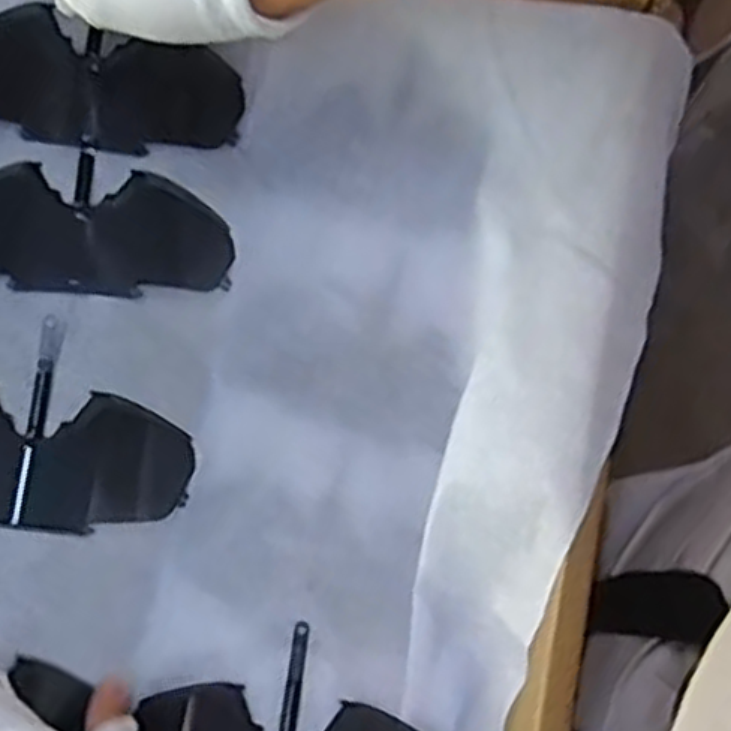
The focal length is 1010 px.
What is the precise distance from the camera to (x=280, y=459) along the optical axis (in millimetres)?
444

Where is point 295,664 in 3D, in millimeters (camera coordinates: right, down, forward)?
(-29, 125, 412)

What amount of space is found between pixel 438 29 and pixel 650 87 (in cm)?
10.1

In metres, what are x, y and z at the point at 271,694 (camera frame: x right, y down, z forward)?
(-0.039, 0.137, 0.409)

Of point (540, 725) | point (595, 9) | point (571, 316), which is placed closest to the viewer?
point (540, 725)

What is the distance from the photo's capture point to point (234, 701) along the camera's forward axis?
41.0 cm

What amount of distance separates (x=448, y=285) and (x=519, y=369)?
7.4 cm

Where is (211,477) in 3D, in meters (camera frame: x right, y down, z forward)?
(-0.071, 0.051, 0.456)

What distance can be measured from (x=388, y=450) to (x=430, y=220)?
108 mm

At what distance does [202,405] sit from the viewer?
0.472 metres

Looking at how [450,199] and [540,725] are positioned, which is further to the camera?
[450,199]

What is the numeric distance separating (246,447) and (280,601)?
7.3 cm

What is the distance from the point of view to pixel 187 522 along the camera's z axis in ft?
1.487

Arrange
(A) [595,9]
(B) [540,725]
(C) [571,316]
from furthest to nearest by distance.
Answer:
(A) [595,9] > (C) [571,316] > (B) [540,725]

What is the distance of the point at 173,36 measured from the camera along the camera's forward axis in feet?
1.313

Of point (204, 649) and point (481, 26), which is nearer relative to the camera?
point (204, 649)

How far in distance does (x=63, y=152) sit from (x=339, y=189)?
128mm

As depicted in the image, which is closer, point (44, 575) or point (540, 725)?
point (540, 725)

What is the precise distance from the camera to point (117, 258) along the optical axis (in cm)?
45.2

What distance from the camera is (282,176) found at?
49.6 cm

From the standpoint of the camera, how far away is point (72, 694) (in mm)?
406

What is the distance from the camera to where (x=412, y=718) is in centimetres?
42.6

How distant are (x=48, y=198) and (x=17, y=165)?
2.8 cm
